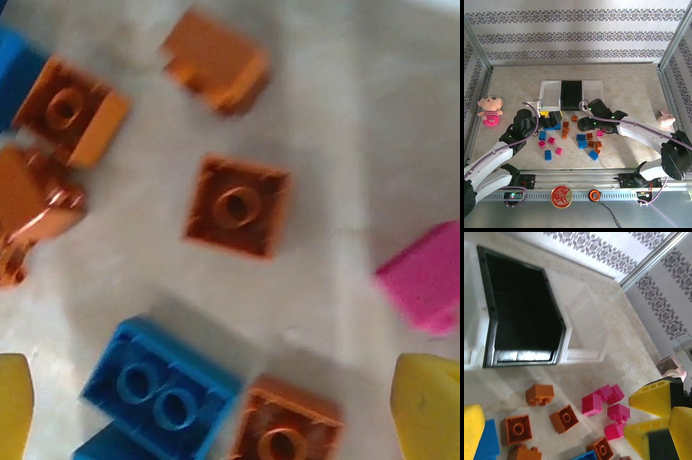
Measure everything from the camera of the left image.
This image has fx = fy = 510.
Input: In this image, is the legos located at (237, 205) less than 150 mm from the tips of the fingers? (yes/no)
Output: yes
Input: In this image, is the blue brick located at (161, 390) less than 50 mm from the tips of the fingers? (yes/no)
Output: no
